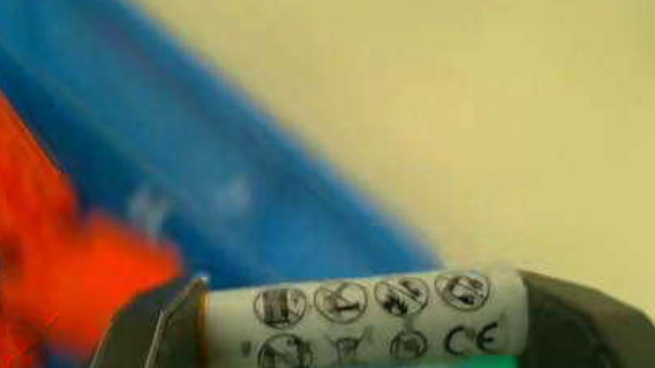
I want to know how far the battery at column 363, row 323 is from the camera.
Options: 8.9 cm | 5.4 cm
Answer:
8.9 cm
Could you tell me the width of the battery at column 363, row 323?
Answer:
1.3 cm
